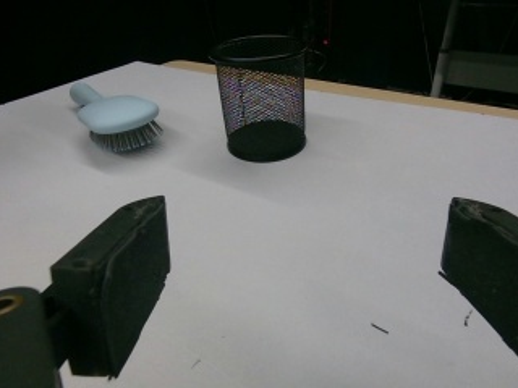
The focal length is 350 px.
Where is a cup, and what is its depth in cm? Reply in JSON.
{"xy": [259, 60], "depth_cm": 28.2}
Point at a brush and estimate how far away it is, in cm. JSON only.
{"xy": [117, 117], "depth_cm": 34.6}
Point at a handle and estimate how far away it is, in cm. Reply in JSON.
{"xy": [83, 94], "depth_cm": 46.1}
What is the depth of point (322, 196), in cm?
29.3
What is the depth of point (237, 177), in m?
0.32
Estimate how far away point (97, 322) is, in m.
0.06
